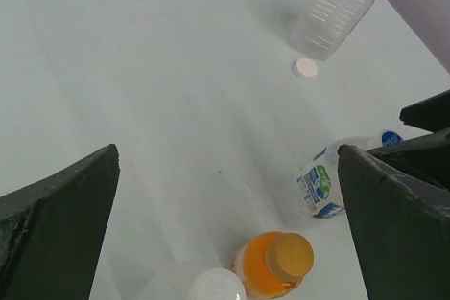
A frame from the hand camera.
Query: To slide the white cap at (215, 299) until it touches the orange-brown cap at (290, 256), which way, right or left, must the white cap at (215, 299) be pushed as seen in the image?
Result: Right
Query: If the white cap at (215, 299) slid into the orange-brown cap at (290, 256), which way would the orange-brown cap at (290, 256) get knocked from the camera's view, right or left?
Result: Right
